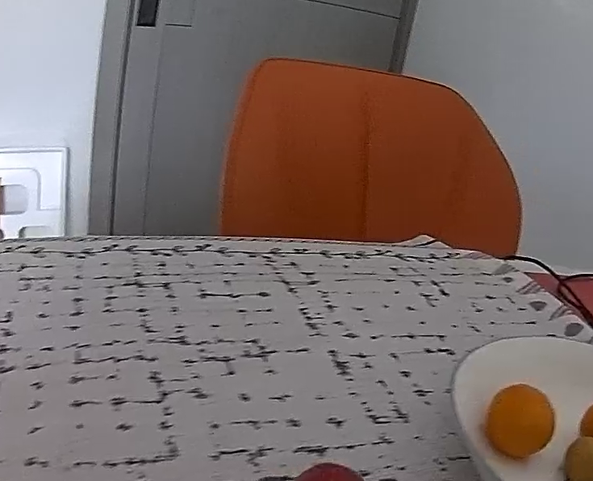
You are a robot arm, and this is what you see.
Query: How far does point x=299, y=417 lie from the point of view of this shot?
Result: 30.8 cm
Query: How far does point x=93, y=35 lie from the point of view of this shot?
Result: 152.0 cm
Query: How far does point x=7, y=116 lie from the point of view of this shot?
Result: 151.8 cm
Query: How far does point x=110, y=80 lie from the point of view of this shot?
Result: 157.4 cm
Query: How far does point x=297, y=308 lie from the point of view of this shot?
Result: 42.6 cm
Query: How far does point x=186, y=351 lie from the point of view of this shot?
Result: 35.1 cm
